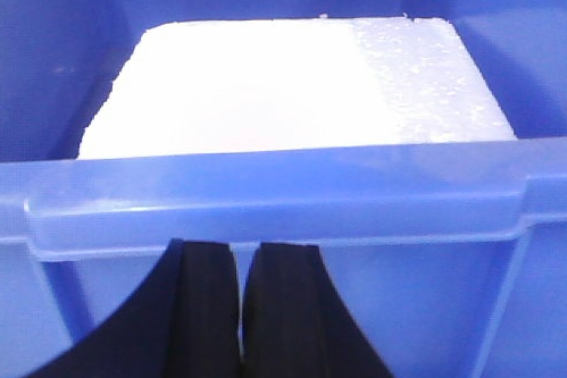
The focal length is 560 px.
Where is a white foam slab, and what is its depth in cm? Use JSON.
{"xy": [285, 81], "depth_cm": 36.9}
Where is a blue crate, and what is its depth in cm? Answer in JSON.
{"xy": [274, 206], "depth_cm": 14.7}
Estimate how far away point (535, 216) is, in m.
0.153
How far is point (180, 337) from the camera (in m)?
0.084
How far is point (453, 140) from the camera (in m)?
0.321
